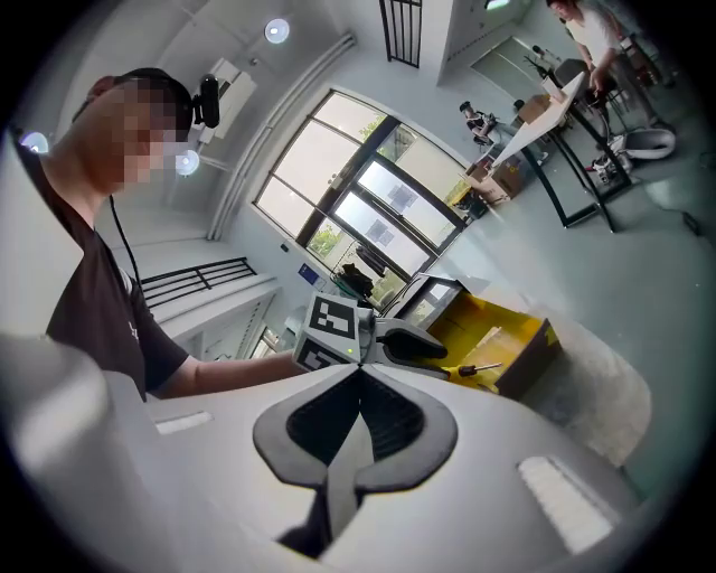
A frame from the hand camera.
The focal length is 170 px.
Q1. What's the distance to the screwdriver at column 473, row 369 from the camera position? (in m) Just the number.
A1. 0.18

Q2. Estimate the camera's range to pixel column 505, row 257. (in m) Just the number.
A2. 1.39

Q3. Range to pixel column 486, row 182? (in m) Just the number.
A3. 2.10

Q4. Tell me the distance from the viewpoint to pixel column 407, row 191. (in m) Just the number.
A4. 3.07

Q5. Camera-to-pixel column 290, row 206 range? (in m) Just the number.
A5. 3.62

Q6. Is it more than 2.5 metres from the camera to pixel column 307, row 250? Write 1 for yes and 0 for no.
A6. 1

